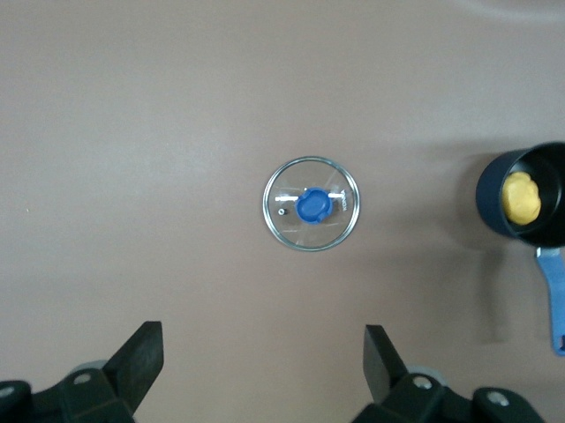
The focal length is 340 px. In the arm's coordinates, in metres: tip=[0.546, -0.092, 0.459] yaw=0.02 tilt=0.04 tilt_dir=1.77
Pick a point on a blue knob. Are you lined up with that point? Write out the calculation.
Blue knob: pixel (314, 206)
Going straight down, the gripper lands at: (281, 236)
Offset right in the image ≈ 0.056 m
Offset up in the image ≈ 0.056 m
Image right, in the arm's axes = (cos(yaw), sin(yaw)) = (cos(0.02), sin(0.02)) = (1.000, 0.020)
Image up, in the arm's axes = (-sin(yaw), cos(yaw)) = (-0.020, 1.000)
Move = offset right * image right + offset up * image up = 0.056 * (1.000, 0.020) + 0.056 * (-0.020, 1.000) = (0.055, 0.057) m
Goal = tip + move = (0.546, -0.092) + (0.055, 0.057) = (0.601, -0.035) m
Distance to move = sqrt(0.055^2 + 0.057^2) = 0.079 m
Lined up (within 0.02 m)? 0.079 >= 0.02, so no
